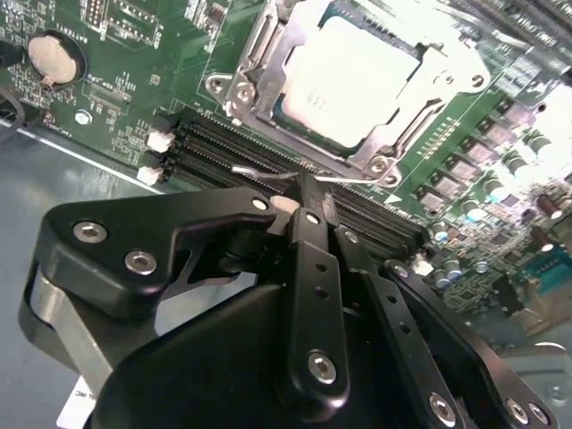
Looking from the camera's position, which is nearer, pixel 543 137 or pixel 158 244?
pixel 158 244

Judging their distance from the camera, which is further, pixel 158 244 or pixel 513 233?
pixel 513 233

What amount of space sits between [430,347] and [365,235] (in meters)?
0.104

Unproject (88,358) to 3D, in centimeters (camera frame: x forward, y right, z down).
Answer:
(6.4, -3.6, 2.7)

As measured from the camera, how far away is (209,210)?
95mm

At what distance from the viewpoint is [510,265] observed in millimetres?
207

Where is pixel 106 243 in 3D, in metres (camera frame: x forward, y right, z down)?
(0.069, -0.035, 0.006)

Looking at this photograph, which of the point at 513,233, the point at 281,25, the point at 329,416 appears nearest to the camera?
the point at 329,416

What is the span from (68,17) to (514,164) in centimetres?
20.6

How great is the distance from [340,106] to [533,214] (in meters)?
0.120

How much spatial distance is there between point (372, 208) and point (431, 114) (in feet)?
0.188

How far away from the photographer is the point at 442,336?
0.324 feet

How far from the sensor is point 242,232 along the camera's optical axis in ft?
0.342

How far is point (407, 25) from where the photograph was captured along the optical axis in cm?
13.3

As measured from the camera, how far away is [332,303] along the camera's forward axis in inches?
3.16

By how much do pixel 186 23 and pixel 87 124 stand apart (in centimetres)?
7.5

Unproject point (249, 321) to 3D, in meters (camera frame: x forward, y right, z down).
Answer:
(0.074, -0.007, 0.023)

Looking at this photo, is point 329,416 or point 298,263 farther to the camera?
point 298,263

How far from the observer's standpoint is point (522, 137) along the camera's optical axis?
0.158m

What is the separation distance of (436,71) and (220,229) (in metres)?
0.108

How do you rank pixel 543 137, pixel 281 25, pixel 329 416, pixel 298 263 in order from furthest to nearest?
pixel 543 137 > pixel 281 25 > pixel 298 263 > pixel 329 416

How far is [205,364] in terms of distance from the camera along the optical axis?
2.42 inches

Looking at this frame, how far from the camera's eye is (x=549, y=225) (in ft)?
0.612
